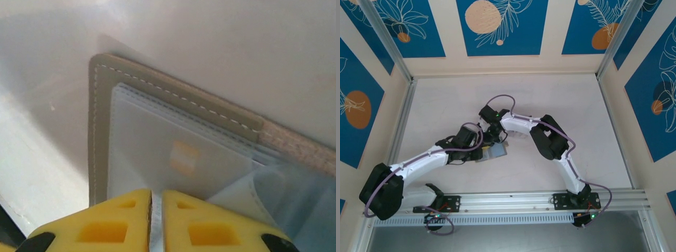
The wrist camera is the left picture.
gripper tip distance to the flat grey card holder seen at (98, 143) - 4cm
